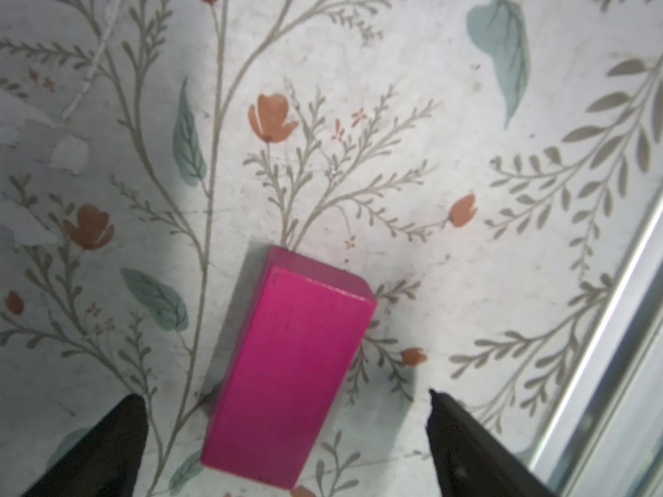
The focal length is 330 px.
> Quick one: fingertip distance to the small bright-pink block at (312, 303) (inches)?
Approx. 1.4 in.
